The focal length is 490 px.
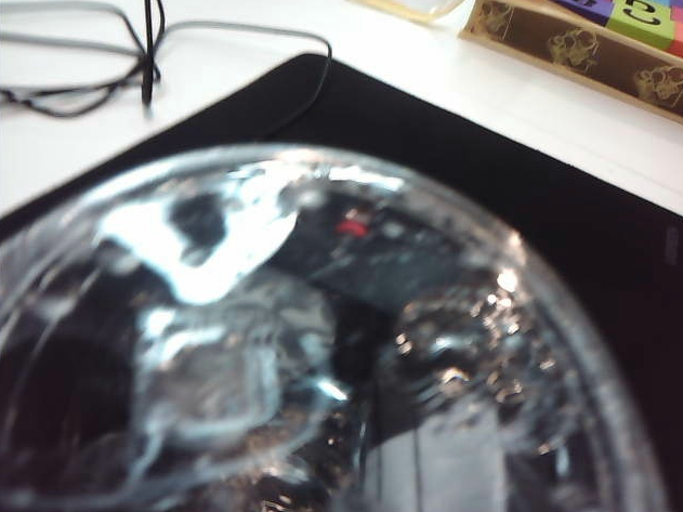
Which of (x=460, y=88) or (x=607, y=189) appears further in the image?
(x=460, y=88)

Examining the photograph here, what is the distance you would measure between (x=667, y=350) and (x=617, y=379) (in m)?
0.04

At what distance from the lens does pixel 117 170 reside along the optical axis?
23.2cm

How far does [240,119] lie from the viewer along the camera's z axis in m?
0.28

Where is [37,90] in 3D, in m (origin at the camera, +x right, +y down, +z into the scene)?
(-0.164, -0.089, 0.269)

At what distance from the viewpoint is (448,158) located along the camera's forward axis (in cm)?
29.1

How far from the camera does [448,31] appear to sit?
43.7 cm

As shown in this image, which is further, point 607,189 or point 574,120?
point 574,120

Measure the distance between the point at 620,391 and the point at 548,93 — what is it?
0.877 feet

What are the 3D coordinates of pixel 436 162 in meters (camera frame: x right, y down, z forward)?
(0.056, -0.054, 0.286)

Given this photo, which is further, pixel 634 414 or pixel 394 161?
pixel 394 161

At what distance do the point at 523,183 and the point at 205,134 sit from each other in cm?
18.2

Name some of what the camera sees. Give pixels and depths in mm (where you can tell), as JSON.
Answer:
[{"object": "coffee cup", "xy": [320, 343]}, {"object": "black mat", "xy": [481, 160], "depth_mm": 296}]

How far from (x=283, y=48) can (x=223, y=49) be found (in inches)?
1.70

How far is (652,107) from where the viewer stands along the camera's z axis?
15.58 inches

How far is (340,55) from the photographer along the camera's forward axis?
36.7 cm

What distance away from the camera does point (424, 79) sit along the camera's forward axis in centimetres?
36.5

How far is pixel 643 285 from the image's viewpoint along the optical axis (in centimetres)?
24.5
